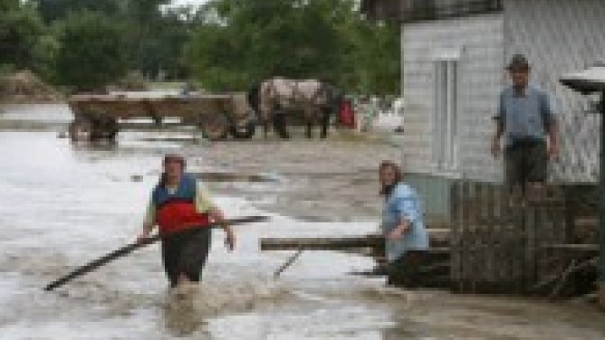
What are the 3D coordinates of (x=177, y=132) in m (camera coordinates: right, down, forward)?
(-4.08, -1.22, 51.76)

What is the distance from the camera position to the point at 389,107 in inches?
2526

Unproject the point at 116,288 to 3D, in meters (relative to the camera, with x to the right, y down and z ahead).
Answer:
(-1.79, 1.14, 15.27)

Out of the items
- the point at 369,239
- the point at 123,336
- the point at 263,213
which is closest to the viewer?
the point at 123,336

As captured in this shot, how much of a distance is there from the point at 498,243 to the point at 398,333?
7.09ft

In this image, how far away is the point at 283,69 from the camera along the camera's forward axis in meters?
63.5

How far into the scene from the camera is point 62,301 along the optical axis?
1450cm

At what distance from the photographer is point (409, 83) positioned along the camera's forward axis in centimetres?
2326

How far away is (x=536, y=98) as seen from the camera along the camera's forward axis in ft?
52.4

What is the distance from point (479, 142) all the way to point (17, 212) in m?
7.40

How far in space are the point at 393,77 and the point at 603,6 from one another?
115 ft

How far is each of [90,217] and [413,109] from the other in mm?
4902

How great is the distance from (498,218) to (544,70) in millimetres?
4849

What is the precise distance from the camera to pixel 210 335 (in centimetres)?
1242

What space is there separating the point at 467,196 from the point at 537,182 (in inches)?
83.0

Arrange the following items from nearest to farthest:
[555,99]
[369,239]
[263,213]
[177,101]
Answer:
[369,239] < [555,99] < [263,213] < [177,101]

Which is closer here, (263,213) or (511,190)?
(511,190)

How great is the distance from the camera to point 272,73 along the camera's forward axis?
63845 mm

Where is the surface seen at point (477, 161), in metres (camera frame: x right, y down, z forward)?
(2.20, -0.11, 19.90)

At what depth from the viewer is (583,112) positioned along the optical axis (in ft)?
60.7

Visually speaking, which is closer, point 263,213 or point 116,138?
point 263,213

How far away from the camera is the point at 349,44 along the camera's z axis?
64.1 metres

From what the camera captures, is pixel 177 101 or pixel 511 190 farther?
pixel 177 101
